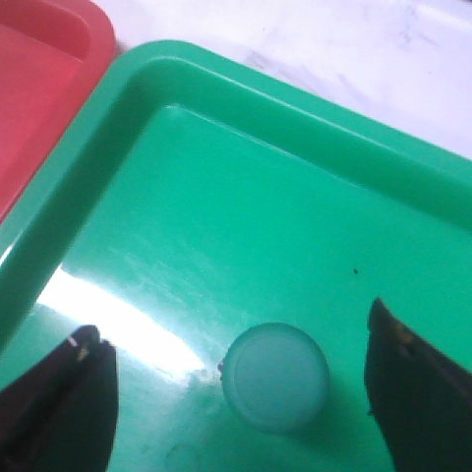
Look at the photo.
How far ahead of your fingertips is the green tray near (209, 202), counting only the way the gripper faces?

approx. 16.0 centimetres

Compute the lateral displacement of the green tray near (209, 202) from the center of the fingertips.

left 1.4 centimetres

how far left-right is the green button relative to the hand

right 1.3 centimetres

What's the approach-axis offset to the green button from the fingertips?

approx. 4.3 centimetres

How far to the side of the end effector does the red tray near (9, 69) lie?

left 13.9 centimetres

